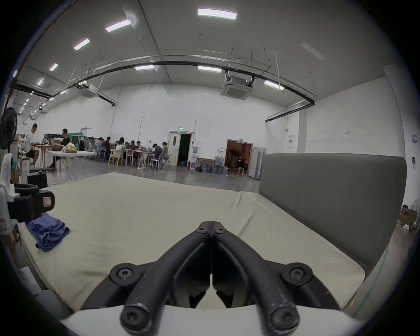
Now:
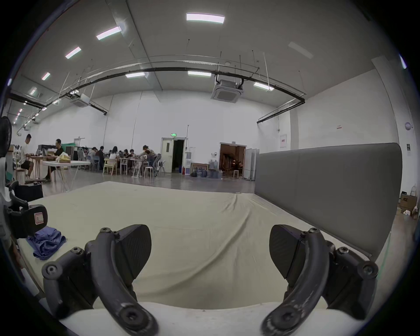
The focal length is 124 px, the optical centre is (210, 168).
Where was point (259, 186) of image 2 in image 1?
[264, 187]
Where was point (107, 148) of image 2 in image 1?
[114, 139]
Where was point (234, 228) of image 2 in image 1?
[236, 227]
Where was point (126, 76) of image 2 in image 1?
[135, 68]
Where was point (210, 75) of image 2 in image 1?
[220, 70]
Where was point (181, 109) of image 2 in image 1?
[190, 103]
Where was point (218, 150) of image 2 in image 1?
[224, 146]
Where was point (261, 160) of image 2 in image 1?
[266, 160]
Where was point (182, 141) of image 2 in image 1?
[189, 135]
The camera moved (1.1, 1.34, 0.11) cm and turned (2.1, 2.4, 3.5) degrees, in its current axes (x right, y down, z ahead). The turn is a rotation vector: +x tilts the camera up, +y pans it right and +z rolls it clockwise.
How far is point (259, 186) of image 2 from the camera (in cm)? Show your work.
Same point in image 1: (264, 187)
Lens distortion: too large to triangulate
Estimated depth ≈ 136.3 cm
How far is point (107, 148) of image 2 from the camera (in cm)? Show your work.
Same point in image 1: (114, 139)
Lens distortion: too large to triangulate
Estimated depth ≈ 640.6 cm
